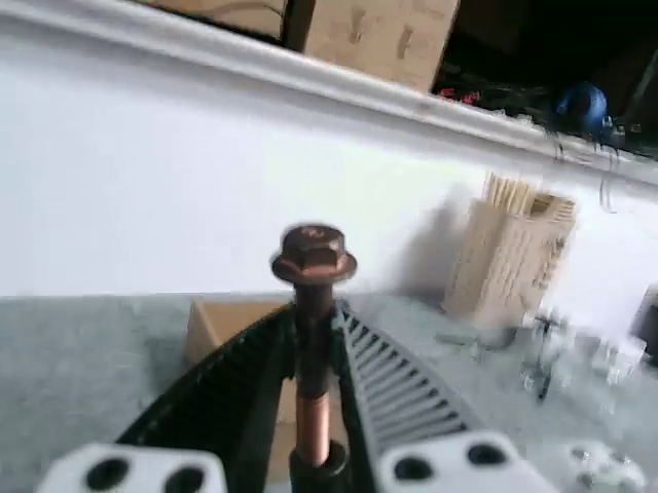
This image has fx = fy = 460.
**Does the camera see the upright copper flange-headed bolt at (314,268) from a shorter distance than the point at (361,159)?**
yes

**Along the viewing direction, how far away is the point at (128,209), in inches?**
19

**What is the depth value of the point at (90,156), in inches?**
18

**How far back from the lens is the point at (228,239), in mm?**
557

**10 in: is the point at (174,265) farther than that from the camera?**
yes

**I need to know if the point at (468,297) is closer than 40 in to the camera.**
yes

